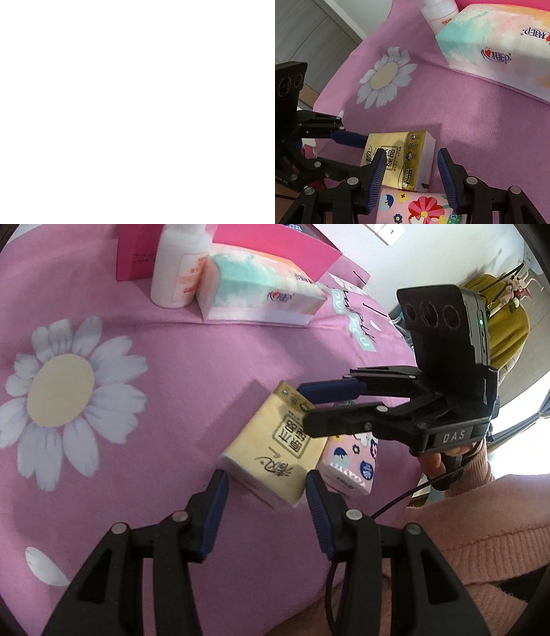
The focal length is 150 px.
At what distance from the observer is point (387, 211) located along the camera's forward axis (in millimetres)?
101

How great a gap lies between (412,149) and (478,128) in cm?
6.1

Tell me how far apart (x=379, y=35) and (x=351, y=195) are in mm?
442

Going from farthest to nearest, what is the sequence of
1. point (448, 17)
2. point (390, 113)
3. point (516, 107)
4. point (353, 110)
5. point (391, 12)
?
point (391, 12)
point (353, 110)
point (390, 113)
point (448, 17)
point (516, 107)

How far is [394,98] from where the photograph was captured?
0.211 m

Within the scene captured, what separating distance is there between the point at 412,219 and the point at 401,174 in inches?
1.54

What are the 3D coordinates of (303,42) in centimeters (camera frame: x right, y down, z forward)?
(-97.9, -62.7, 98.8)

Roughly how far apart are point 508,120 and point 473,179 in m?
0.069

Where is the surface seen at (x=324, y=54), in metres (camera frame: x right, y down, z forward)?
(-0.814, -0.534, 1.148)

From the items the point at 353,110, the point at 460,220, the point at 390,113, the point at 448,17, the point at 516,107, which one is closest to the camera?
the point at 460,220

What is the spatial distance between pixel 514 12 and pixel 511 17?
0.041ft

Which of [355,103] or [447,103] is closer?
[447,103]

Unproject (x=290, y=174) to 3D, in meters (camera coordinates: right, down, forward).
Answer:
(-0.106, 0.054, 0.091)

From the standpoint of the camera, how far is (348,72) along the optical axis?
1.253 feet

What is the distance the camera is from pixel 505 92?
0.126m

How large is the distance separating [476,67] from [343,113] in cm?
24.9

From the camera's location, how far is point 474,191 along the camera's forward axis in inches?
2.60

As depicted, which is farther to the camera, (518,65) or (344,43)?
(344,43)

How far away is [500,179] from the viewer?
0.093 metres

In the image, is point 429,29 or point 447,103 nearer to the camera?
point 447,103

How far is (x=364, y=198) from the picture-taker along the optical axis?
66mm

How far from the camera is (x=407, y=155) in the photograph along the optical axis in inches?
4.83

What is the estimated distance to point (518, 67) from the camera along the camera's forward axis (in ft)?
0.305
